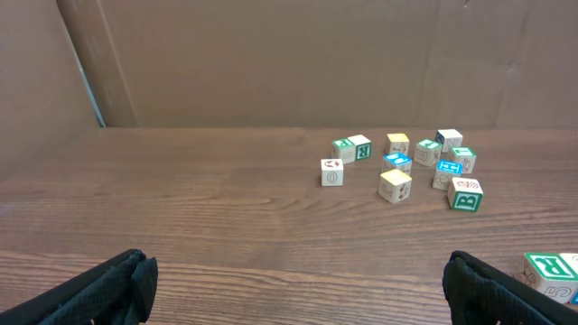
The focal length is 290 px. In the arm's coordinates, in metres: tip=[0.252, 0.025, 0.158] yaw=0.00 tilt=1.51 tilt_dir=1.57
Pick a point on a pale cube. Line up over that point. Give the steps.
Pale cube: pixel (331, 165)
Spot straight below the gripper: below the image
Offset right in the image ≈ 0.055 m
Offset up in the image ≈ 0.299 m
Image right, in the arm's axes = (cos(yaw), sin(yaw)) = (cos(0.00), sin(0.00)) = (1.000, 0.000)
Image up, in the arm's axes = (-sin(yaw), cos(yaw)) = (0.000, 1.000)
Move = offset right × image right + offset up × image up = 0.055 × (1.000, 0.000) + 0.299 × (0.000, 1.000) = (0.055, 0.299) m
New position = tip + move = (0.252, 0.025) + (0.055, 0.299) = (0.307, 0.324) m
Length of the move = √(0.055² + 0.299²) = 0.304 m
Lined up already (within 0.02 m)? 0.304 ≥ 0.02, so no
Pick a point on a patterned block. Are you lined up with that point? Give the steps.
Patterned block: pixel (428, 148)
Spot straight below the gripper: below the image
Offset right in the image ≈ 0.211 m
Offset up in the image ≈ 0.341 m
Image right, in the arm's axes = (cos(yaw), sin(yaw)) = (cos(0.00), sin(0.00)) = (1.000, 0.000)
Image up, in the arm's axes = (-sin(yaw), cos(yaw)) = (0.000, 1.000)
Move = offset right × image right + offset up × image up = 0.211 × (1.000, 0.000) + 0.341 × (0.000, 1.000) = (0.211, 0.341) m
New position = tip + move = (0.252, 0.025) + (0.211, 0.341) = (0.463, 0.366) m
Length of the move = √(0.211² + 0.341²) = 0.401 m
Lined up (within 0.02 m)? 0.401 ≥ 0.02, so no
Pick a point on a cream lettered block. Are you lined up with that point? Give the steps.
Cream lettered block: pixel (394, 180)
Spot straight below the gripper: below the image
Offset right in the image ≈ 0.131 m
Offset up in the image ≈ 0.255 m
Image right, in the arm's axes = (cos(yaw), sin(yaw)) = (cos(0.00), sin(0.00)) = (1.000, 0.000)
Image up, in the arm's axes = (-sin(yaw), cos(yaw)) = (0.000, 1.000)
Move = offset right × image right + offset up × image up = 0.131 × (1.000, 0.000) + 0.255 × (0.000, 1.000) = (0.131, 0.255) m
New position = tip + move = (0.252, 0.025) + (0.131, 0.255) = (0.383, 0.280) m
Length of the move = √(0.131² + 0.255²) = 0.287 m
Lined up (within 0.02 m)? 0.287 ≥ 0.02, so no
